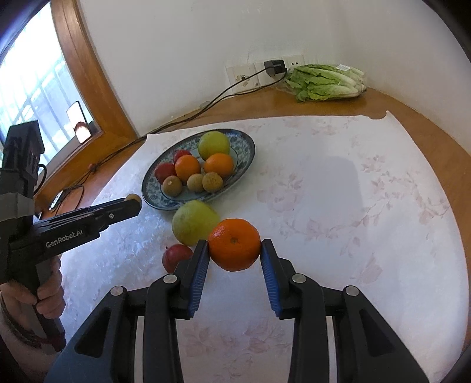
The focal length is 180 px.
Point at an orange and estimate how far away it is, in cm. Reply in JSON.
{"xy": [234, 244], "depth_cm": 10.9}
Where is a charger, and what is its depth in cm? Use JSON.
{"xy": [275, 67], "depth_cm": 39.9}
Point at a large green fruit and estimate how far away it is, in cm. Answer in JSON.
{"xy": [194, 222], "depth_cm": 15.4}
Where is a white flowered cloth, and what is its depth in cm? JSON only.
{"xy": [338, 191], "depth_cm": 17.3}
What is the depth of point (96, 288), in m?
0.166
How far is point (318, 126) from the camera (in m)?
0.266
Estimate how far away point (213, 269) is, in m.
0.158
